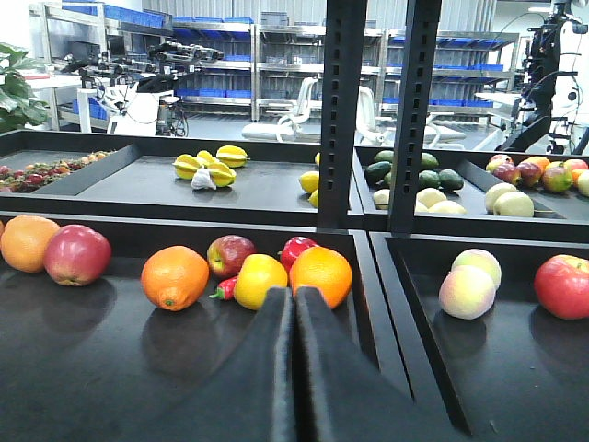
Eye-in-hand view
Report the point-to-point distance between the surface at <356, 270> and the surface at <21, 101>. It comes to 222.5 centimetres.
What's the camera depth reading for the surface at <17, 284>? The depth is 72.9 centimetres.
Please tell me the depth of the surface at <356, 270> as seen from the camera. Its depth is about 70.4 centimetres.
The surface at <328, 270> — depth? The camera is 65.0 centimetres from the surface at <328, 270>.
